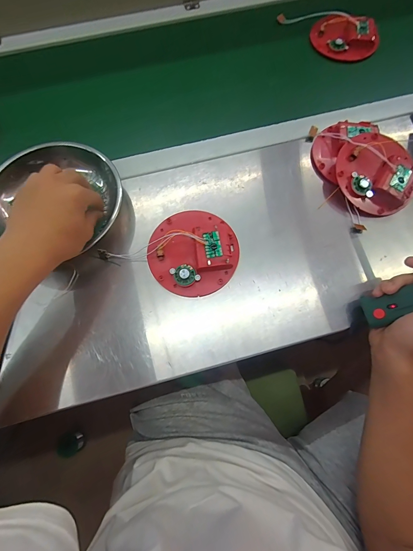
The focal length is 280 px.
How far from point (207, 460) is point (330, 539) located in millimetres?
173

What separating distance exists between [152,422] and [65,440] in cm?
67.2

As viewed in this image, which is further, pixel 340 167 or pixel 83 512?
pixel 83 512

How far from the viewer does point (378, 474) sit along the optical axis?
33.6cm

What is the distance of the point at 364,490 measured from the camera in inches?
13.38

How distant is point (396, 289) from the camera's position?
313mm

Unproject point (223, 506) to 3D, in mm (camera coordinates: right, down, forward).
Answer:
(19, 256, 309)

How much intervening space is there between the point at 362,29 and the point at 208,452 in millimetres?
739

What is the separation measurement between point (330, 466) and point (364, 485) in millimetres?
82

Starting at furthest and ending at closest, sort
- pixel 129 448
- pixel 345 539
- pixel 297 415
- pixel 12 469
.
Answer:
pixel 12 469 > pixel 297 415 > pixel 129 448 > pixel 345 539

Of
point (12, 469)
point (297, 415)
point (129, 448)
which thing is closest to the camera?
point (129, 448)

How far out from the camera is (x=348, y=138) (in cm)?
40.9

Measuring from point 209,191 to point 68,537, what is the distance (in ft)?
1.326

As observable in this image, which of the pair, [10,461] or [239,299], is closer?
[239,299]

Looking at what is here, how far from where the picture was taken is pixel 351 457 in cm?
41.5

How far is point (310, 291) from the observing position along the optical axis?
0.367m

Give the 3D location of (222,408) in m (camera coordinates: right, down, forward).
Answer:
(0.026, 0.220, 0.461)

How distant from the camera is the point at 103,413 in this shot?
979mm

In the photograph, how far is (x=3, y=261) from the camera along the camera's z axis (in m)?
0.267

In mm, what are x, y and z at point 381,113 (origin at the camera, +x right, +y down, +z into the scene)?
(323, -298, 514)

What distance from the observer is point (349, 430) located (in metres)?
0.433

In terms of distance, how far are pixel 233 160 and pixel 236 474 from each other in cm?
44.4
